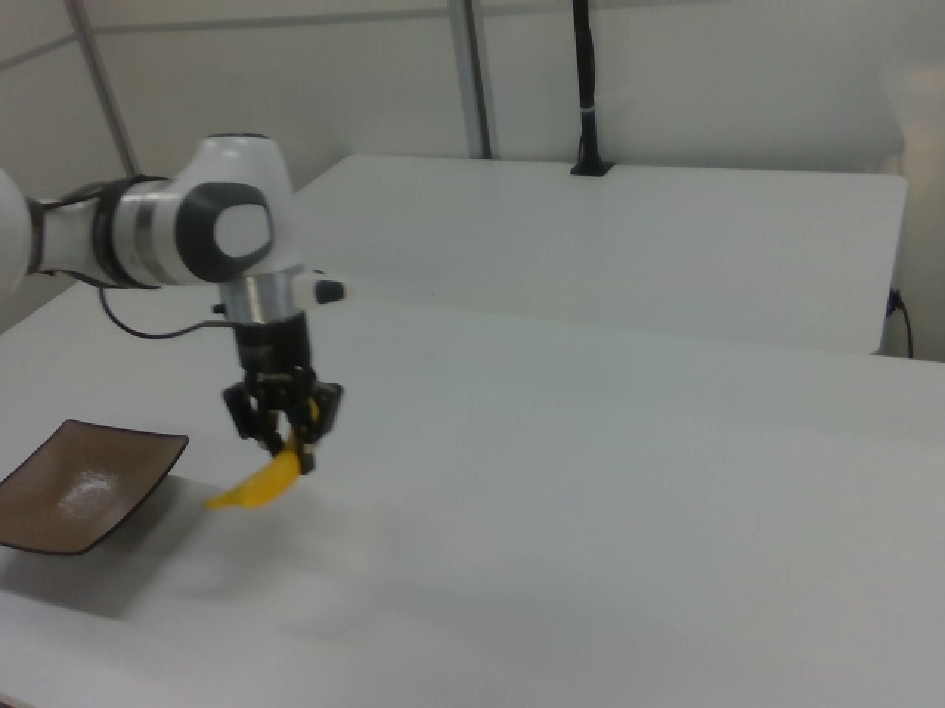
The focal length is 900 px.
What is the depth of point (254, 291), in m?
0.869
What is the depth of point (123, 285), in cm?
83.8
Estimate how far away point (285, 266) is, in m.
0.888
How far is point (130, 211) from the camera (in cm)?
78.2
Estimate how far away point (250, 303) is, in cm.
87.3
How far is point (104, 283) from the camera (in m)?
0.841
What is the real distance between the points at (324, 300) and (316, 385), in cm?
8.9
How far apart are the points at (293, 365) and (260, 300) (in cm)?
7.7
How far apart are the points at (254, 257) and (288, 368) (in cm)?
13.2
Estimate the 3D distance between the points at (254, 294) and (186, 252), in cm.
11.2
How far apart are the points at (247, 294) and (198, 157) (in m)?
0.136
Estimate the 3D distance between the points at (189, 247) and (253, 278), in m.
0.106
